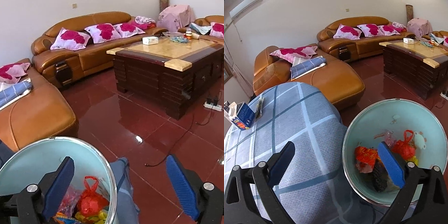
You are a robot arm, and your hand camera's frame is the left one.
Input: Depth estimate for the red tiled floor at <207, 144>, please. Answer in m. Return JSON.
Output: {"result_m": 0.860}
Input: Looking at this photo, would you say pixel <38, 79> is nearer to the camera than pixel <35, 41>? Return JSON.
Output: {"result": true}
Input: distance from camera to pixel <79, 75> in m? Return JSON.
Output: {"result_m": 1.836}
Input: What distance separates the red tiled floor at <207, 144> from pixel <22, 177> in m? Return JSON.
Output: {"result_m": 1.024}
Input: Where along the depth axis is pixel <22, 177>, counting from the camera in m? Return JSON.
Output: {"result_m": 0.240}
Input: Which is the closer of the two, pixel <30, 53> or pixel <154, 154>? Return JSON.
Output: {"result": "pixel <154, 154>"}
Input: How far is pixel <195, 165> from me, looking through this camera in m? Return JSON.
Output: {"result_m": 0.760}
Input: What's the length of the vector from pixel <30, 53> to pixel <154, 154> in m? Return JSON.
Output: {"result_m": 2.387}
